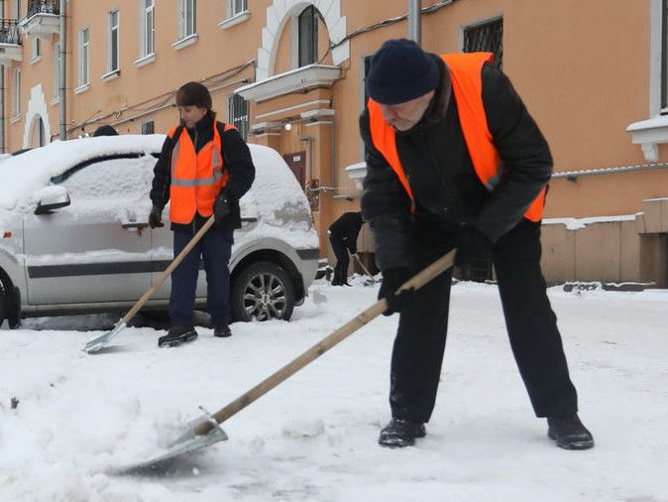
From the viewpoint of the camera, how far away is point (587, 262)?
11.0m

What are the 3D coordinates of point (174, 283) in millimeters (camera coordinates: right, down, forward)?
(-1070, 217, 6785)

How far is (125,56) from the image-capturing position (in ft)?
75.8

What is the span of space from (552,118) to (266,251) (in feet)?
16.0

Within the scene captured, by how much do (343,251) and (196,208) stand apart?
698cm

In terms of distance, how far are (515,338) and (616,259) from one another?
7241 millimetres

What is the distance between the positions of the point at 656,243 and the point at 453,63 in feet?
24.7

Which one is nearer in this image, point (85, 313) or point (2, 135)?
point (85, 313)

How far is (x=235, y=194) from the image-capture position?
6781 millimetres

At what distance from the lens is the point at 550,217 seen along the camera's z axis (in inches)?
458

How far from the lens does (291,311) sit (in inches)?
318

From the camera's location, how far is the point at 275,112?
16.8 metres

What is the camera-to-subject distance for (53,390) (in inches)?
187

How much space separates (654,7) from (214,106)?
10425mm

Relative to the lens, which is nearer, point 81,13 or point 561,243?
point 561,243

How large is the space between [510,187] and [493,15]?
375 inches

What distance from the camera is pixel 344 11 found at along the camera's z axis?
15297 mm

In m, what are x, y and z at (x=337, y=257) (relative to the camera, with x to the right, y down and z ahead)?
(0.05, 0.09, 13.77)

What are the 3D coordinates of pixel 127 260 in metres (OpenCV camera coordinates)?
(-1.54, 0.07, 7.54)

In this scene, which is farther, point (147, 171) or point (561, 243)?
point (561, 243)

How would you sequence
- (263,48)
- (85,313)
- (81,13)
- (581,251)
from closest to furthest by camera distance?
1. (85,313)
2. (581,251)
3. (263,48)
4. (81,13)

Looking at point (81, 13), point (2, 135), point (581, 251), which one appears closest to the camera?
point (581, 251)

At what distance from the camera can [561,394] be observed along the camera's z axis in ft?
12.5
